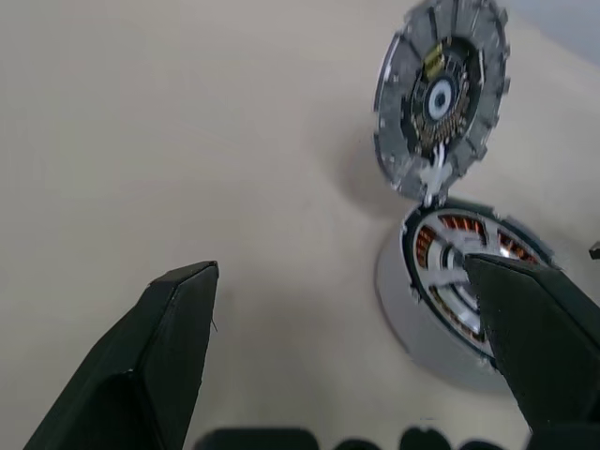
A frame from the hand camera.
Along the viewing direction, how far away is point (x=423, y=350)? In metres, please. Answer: The depth is 0.141 metres.
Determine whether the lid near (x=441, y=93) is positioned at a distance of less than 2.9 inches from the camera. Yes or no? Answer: no
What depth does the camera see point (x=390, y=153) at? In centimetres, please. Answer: Estimated at 15.6 centimetres.
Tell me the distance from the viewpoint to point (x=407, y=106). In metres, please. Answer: It's roughly 0.154 metres from the lens.
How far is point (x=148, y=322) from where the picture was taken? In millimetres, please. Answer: It's roughly 67 millimetres from the lens.
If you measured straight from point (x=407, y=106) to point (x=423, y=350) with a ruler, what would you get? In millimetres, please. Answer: ~99 millimetres
